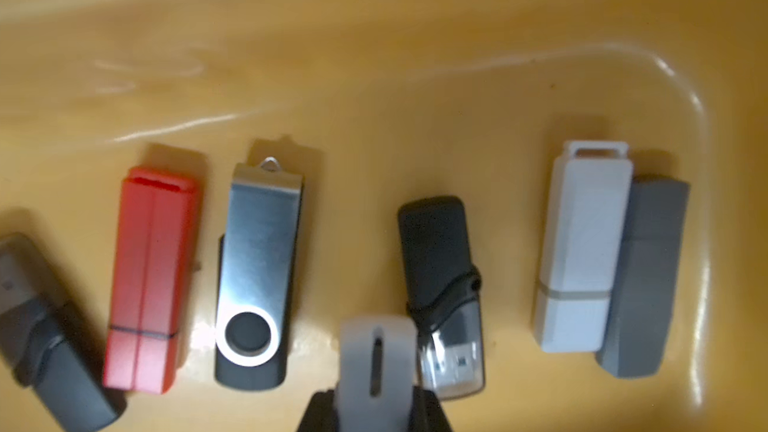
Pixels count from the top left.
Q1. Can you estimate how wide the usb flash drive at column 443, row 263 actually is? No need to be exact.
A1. 2 cm

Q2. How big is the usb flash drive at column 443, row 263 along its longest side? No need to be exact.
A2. 5 cm

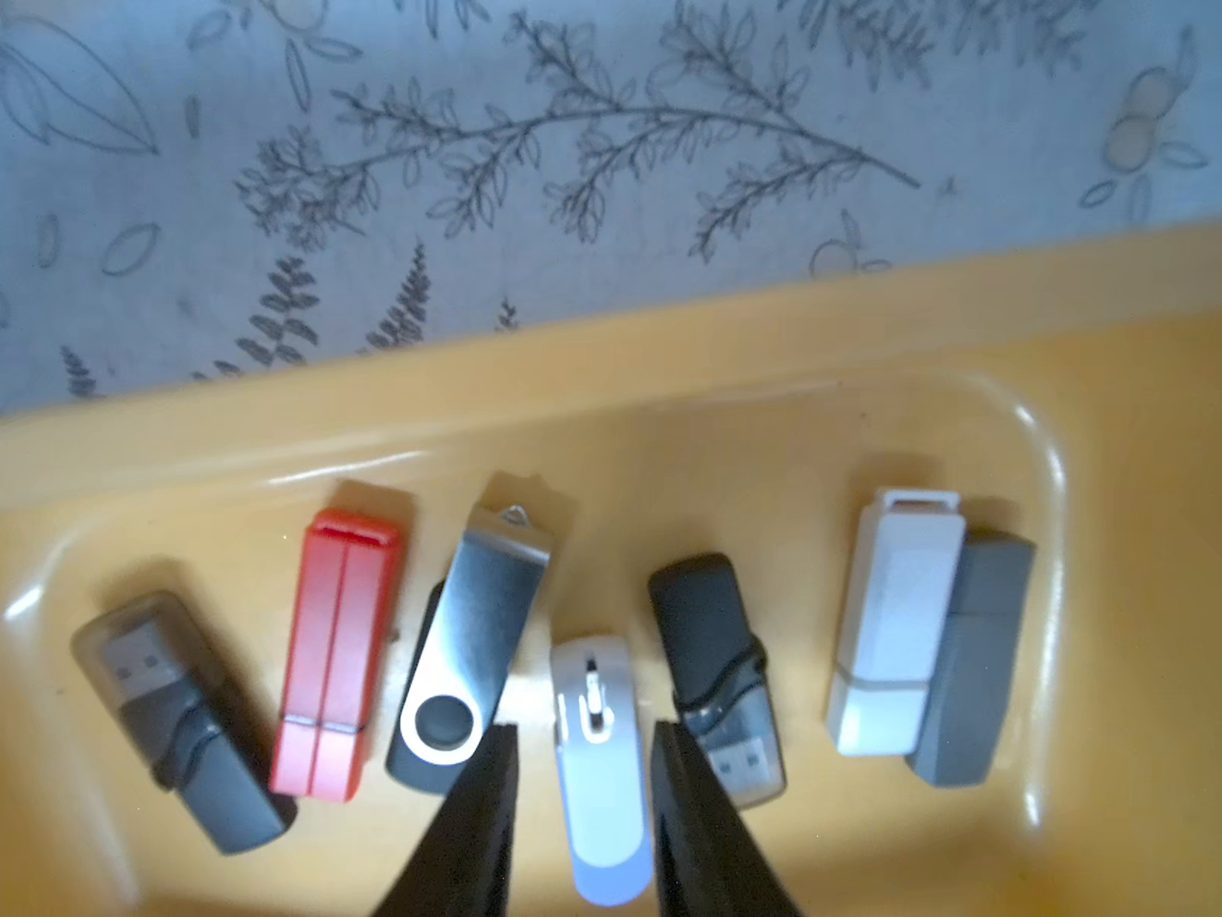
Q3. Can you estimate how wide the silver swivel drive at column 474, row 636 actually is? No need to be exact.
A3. 2 cm

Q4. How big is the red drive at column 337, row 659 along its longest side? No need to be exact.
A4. 6 cm

